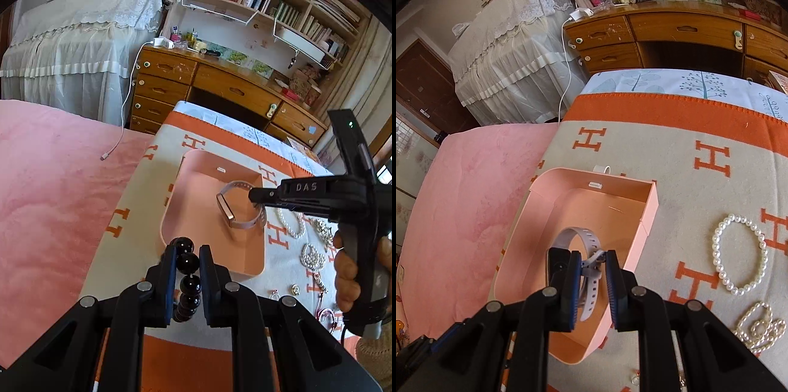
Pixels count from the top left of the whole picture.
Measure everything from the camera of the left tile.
How long would a straight line from the watch @ (226, 209) to the spot at (102, 140) be? Roughly is fine. Don't use digits.
four hundred thirty-three millimetres
How long would a straight line from the spot at (150, 109) to the spot at (169, 302) be? Roughly is fine. Don't use digits.
one thousand two hundred five millimetres
How long would a straight line from the spot at (163, 108) to the spot at (205, 336) be? Roughly is fine. Don't use digits.
one thousand one hundred fifty-six millimetres
How long would a straight line from the spot at (205, 352) to the spot at (236, 238) be? Roughly is fine. Don't use digits.
one hundred sixty-four millimetres
What's the depth to the spot at (205, 352)? Roughly is fine. Don't use digits.
one hundred fifty-four millimetres
Say whether the watch @ (226, 209) is located less than 180 millimetres from the camera that shot this. Answer yes or no.
no
What's the range from the camera to the spot at (102, 140)? Roughly is fine. Don't use digits.
four hundred eighty-one millimetres
